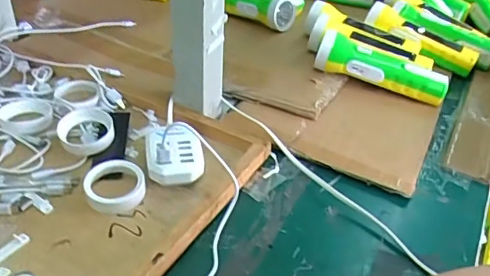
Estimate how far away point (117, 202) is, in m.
0.420
